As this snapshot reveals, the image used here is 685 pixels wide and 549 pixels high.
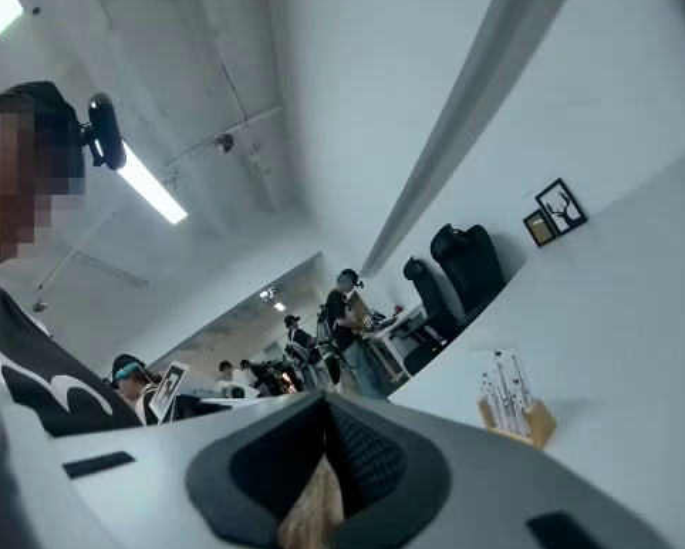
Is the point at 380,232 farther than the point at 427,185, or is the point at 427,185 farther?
the point at 380,232

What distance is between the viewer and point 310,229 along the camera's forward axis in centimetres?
312.8

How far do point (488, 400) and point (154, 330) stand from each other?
3.668 metres

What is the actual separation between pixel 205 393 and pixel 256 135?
2.402 m

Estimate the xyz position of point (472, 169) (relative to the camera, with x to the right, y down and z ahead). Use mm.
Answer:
(646, -526, 939)

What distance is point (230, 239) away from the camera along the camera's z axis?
2.916 metres

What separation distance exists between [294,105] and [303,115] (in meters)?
0.139

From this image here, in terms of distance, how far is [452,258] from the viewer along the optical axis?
1262 mm

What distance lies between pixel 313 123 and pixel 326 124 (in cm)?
19.3

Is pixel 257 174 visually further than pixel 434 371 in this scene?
Yes

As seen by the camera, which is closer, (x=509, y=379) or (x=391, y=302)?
(x=509, y=379)

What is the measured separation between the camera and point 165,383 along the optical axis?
185 millimetres

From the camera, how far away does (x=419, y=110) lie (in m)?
0.832

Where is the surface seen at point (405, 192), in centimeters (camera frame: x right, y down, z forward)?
(40.3, -52.4, 131.6)

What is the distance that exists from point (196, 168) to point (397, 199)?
6.519 ft

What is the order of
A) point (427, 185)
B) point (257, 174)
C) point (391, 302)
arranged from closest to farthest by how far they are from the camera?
point (427, 185) → point (257, 174) → point (391, 302)

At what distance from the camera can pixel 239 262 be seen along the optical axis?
9.334ft

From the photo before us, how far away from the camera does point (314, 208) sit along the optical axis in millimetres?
2765

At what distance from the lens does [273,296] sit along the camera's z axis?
4.538 metres

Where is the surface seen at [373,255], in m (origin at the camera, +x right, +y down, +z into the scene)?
(0.318, -0.202, 2.233)

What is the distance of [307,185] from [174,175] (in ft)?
4.824

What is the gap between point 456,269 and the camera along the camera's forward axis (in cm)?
127.4

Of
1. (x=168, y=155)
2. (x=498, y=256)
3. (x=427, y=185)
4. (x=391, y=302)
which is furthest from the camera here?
(x=391, y=302)
